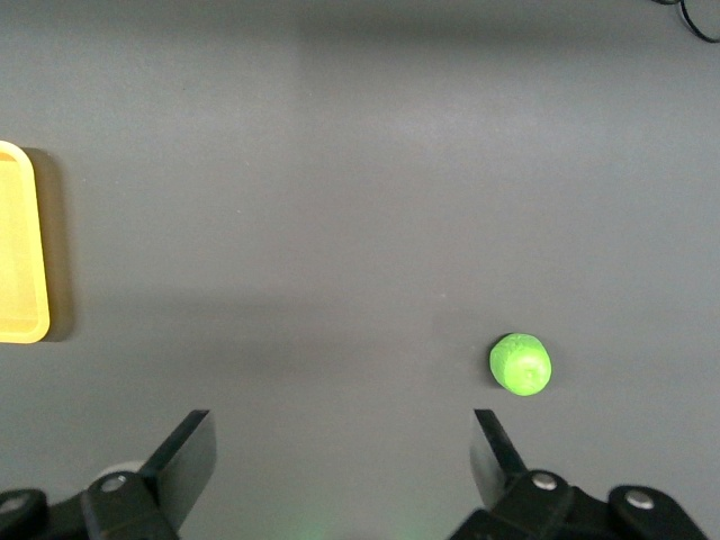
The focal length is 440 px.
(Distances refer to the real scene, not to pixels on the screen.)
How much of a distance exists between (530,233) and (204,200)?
1.389 feet

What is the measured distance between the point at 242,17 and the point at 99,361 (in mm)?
496

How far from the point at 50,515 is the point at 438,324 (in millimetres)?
518

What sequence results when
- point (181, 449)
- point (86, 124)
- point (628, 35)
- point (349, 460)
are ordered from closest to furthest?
1. point (181, 449)
2. point (628, 35)
3. point (86, 124)
4. point (349, 460)

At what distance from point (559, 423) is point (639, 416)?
0.113 m

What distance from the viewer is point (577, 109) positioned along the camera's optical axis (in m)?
0.529

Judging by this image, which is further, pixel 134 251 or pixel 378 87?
pixel 134 251

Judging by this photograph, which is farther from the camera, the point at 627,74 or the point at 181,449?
the point at 627,74

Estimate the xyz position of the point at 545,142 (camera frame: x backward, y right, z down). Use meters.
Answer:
(-0.538, 0.226, -0.161)

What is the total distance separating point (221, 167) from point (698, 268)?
634 millimetres

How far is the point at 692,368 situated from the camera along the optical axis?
59.4cm

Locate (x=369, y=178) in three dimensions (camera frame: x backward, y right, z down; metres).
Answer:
(-0.551, 0.008, -0.118)

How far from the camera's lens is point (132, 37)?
0.522m

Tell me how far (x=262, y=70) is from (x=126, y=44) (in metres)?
0.168

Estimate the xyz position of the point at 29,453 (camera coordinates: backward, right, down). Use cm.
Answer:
(-64.1, -49.5, 27.1)

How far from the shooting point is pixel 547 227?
559 mm

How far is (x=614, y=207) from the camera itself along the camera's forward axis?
552mm

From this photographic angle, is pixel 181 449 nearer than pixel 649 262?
Yes

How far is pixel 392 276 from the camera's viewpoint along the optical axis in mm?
576

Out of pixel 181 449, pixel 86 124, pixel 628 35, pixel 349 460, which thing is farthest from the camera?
pixel 349 460

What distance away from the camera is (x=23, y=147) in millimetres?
551

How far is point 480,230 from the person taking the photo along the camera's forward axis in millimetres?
562

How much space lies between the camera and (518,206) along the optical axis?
1.819 ft
